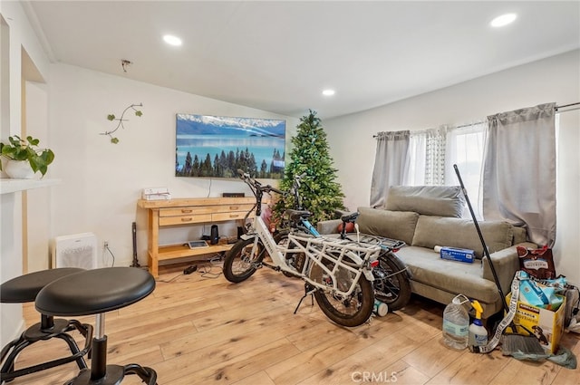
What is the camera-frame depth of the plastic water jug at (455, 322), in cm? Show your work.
Edges: (459, 294), (456, 349)
True span across the view ≈ 39.5 cm
Span in the image = √((459 - 456)² + (349 - 294)²) = 55 px
Focal length ≈ 270 px
Depth = focal length × true span / span in the image = 270 × 39.5 / 55 = 193.9 cm
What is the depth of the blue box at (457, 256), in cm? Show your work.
Edges: (439, 252), (474, 257)
True span across the view ≈ 32.5 cm
Span in the image = √((474 - 439)² + (257 - 252)²) = 35 px
Depth = focal length × true span / span in the image = 270 × 32.5 / 35 = 250.7 cm
